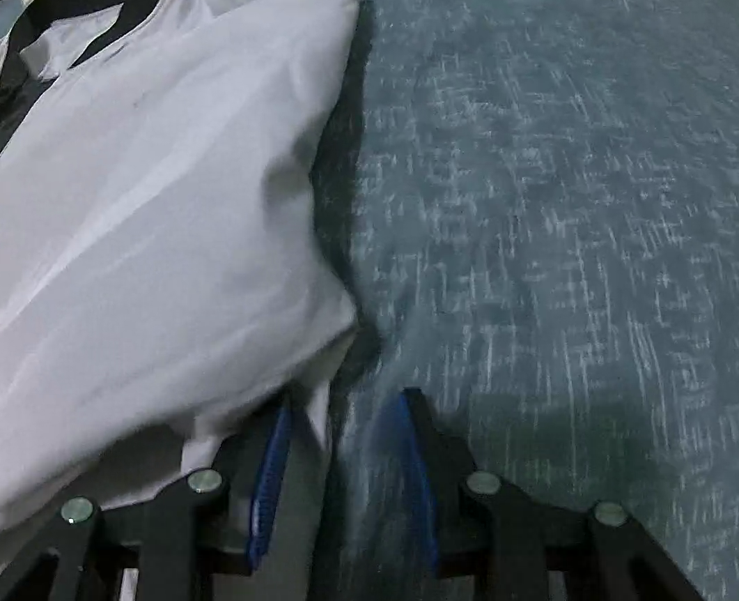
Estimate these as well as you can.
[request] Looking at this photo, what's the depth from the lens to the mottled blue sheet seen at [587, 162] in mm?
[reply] approx. 165 millimeters
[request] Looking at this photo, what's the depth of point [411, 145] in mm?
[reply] approx. 171 millimeters
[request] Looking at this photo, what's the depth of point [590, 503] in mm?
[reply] approx. 108 millimeters
